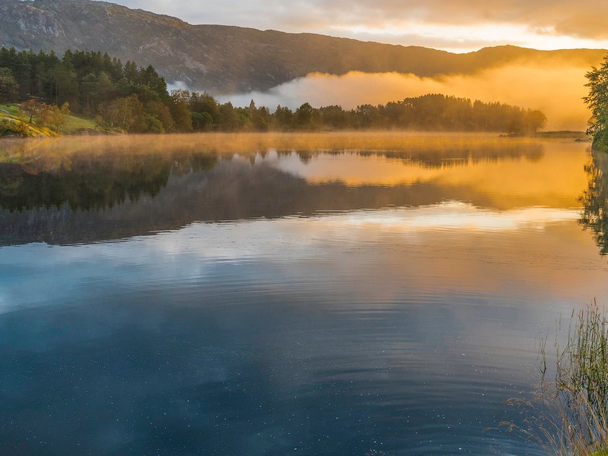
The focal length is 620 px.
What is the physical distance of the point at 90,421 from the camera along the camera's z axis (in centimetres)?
1105

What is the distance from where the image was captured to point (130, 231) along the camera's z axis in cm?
2959

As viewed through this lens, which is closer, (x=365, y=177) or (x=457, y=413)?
(x=457, y=413)

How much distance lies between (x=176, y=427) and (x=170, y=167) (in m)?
60.2

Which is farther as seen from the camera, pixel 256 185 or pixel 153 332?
pixel 256 185

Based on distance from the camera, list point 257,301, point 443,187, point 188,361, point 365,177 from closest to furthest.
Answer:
point 188,361 → point 257,301 → point 443,187 → point 365,177

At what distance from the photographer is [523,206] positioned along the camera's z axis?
39.4m

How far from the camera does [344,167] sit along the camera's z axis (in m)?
72.5

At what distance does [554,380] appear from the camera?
41.2 ft

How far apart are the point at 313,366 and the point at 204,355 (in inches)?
102

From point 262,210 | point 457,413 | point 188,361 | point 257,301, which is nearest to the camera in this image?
point 457,413

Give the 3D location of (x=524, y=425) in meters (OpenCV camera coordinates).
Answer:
(3.86, 3.45, 10.76)

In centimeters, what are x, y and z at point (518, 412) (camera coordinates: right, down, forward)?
(392, 336, 1123)

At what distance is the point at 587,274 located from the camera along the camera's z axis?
21.5 m

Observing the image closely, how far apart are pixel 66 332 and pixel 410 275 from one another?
11.1m

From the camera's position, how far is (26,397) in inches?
476

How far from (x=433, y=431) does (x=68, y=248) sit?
1945 cm

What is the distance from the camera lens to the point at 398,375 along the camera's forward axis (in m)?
12.8

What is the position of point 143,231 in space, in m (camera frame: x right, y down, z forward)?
(-7.69, 0.19, 29.55)

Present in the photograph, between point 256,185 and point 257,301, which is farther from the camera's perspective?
point 256,185

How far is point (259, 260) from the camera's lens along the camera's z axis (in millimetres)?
23216

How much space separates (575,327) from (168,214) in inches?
970

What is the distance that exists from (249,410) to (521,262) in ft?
50.2
